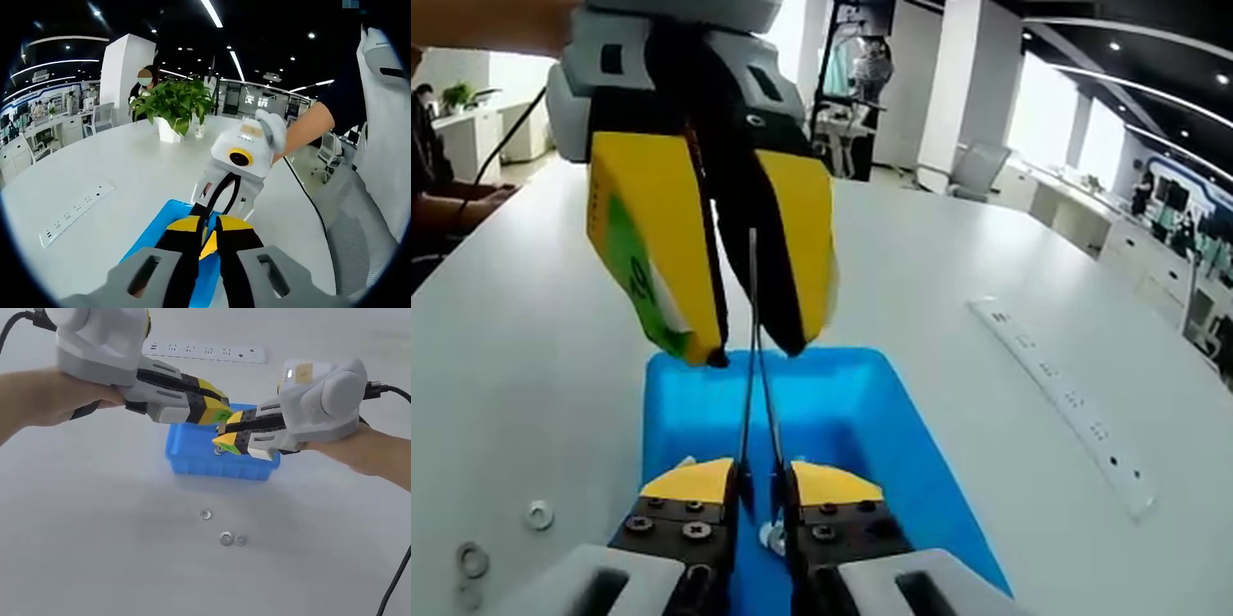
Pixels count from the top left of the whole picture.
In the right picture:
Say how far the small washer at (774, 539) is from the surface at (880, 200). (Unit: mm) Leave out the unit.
617

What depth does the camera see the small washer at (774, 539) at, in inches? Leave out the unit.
5.8

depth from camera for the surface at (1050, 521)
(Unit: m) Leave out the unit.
0.179

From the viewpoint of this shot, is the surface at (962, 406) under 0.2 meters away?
No.

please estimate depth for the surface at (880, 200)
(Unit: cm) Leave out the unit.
67.0

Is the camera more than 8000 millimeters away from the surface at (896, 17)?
No.

